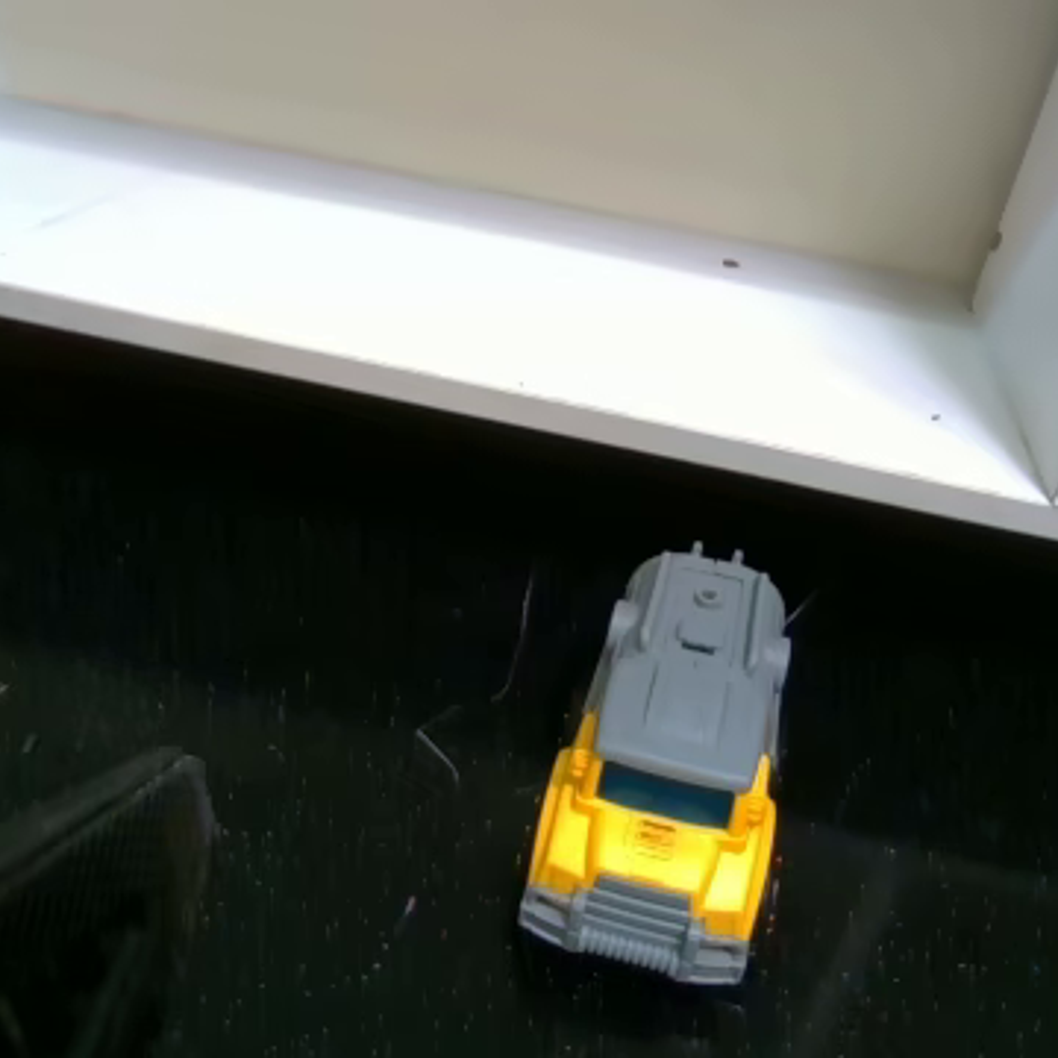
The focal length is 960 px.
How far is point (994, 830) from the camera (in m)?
0.303
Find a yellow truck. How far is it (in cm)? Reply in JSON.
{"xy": [650, 856], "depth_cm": 22.0}
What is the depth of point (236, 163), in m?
0.442
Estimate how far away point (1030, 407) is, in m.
0.319
